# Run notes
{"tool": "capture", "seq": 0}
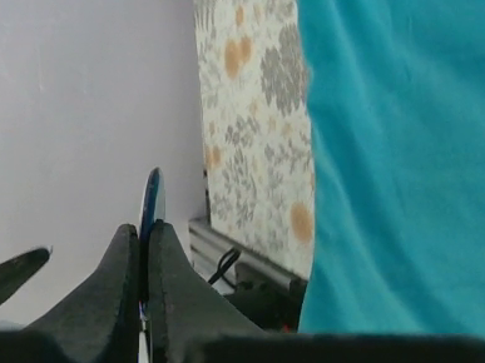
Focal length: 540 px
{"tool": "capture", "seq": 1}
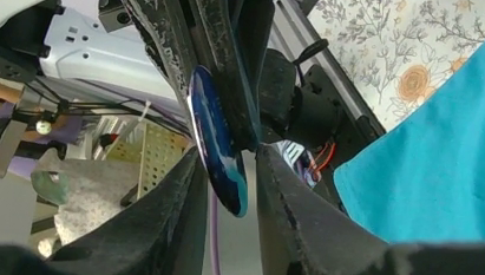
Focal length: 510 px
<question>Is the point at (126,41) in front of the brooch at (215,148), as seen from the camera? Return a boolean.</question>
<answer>False</answer>
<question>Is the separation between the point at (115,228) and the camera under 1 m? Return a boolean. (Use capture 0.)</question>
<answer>True</answer>
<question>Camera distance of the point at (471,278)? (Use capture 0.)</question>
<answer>0.350 m</answer>
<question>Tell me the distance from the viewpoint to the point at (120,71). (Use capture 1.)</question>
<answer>0.505 m</answer>
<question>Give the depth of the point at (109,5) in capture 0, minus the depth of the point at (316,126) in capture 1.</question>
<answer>0.207 m</answer>
